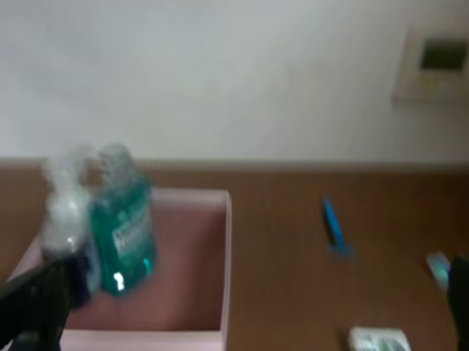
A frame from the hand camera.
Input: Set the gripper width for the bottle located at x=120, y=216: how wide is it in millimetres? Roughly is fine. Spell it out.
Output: sixty-three millimetres
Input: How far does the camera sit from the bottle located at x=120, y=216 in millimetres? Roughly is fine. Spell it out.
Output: three hundred seventy-nine millimetres
